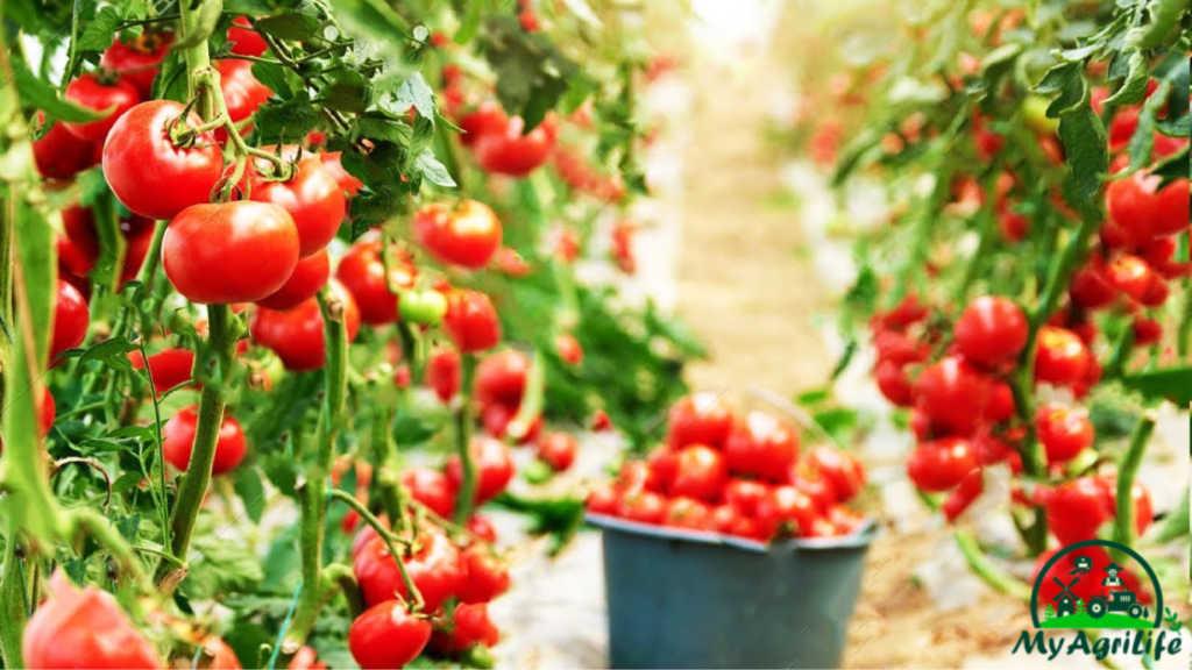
width of the tomato at pixel (231, 251) ... 0.09 meters
depth order the bucket at pixel (726, 597) vs the tomato at pixel (231, 251) - farther ... The bucket
measured distance the tomato at pixel (231, 251) to the bucket at pixel (726, 597) ... 0.79 meters
